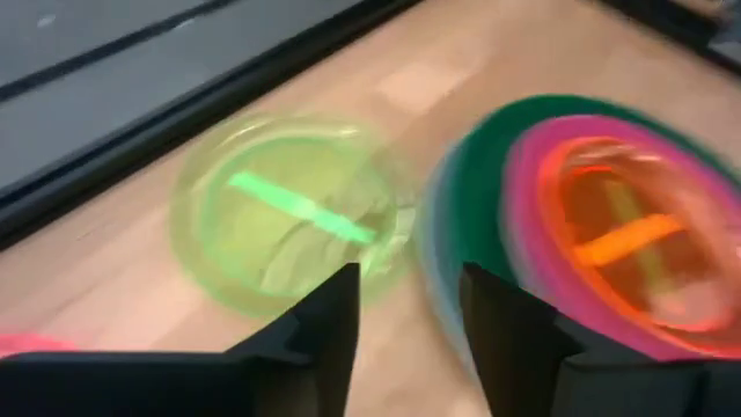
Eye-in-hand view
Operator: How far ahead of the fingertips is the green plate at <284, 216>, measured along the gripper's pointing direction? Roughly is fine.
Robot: 13 centimeters.
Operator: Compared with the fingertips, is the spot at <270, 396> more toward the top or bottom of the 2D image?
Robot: Bottom.
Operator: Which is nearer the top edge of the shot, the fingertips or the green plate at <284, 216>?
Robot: The green plate at <284, 216>.
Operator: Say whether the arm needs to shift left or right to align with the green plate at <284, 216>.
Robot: Left.
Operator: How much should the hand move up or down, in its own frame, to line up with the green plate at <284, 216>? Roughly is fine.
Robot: Down: 3 centimeters.
